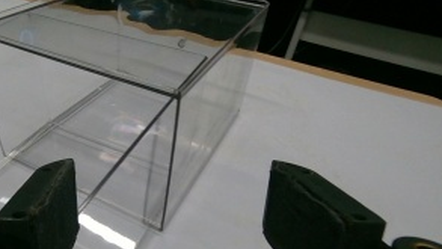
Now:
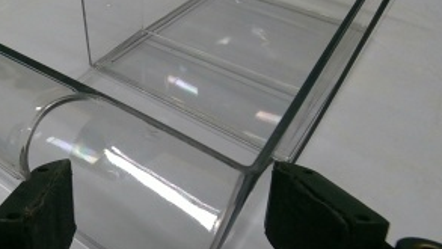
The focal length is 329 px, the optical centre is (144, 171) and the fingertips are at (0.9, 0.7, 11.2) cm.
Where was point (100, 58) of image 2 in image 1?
[13, 148]
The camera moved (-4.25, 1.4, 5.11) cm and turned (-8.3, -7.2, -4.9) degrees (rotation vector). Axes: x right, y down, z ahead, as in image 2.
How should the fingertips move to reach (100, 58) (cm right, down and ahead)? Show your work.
In image 1: (13, 148)
Lens distortion: small
Without the rotation = (13, 148) rotated by (8.3, 7.2, 4.9) degrees = (61, 92)
Disparity in x = 61 - 100 = -39 px
Pixels from centre = 61 - 144 = -83 px
Depth = (focal length * move right - pixels from centre * move ahead) / disparity = (329 * (-4.25) - (-83) * 5.11) / (-39) = (-1398.25 - (-424.13)) / (-39) = -974.12 / (-39) = 25.0 cm
Right of the camera = (x - centre x) * depth / focal length = (100 - 144) * 25.0 / 329 = -3.3 cm
Down from the camera = (y - centre y) * depth / focal length = (58 - 171) * 25.0 / 329 = -8.6 cm
From the fingertips = (right, down, depth) - fingertips = (-3.3, -8.6, 25.0) - (0.9, 0.7, 11.2) = (-4.2, -9.3, 13.8) cm
Would closing now pinch that exact spot? no
